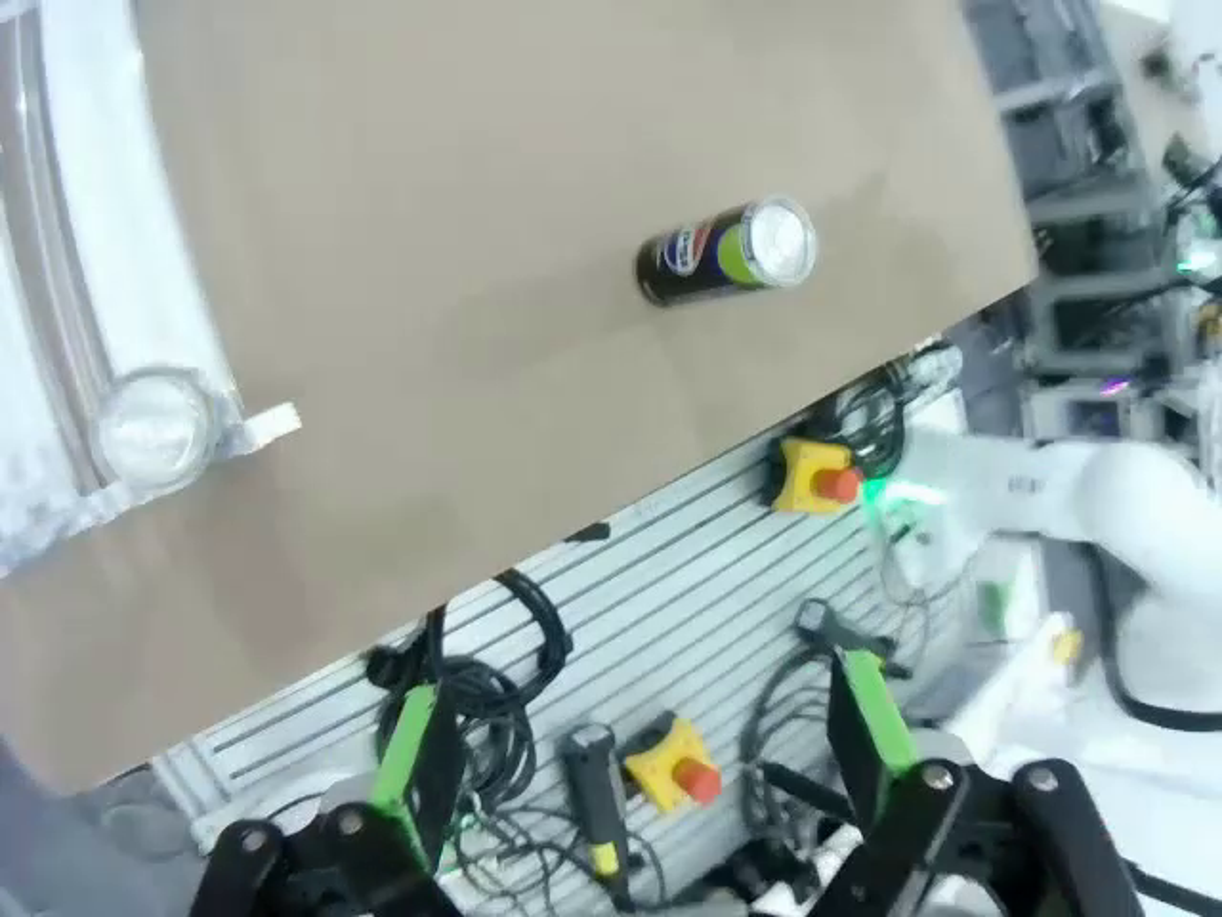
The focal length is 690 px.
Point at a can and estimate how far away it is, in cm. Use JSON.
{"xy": [757, 247], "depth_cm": 39.2}
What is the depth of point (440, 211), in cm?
43.4
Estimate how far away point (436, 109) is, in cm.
42.2
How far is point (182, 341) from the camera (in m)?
0.36
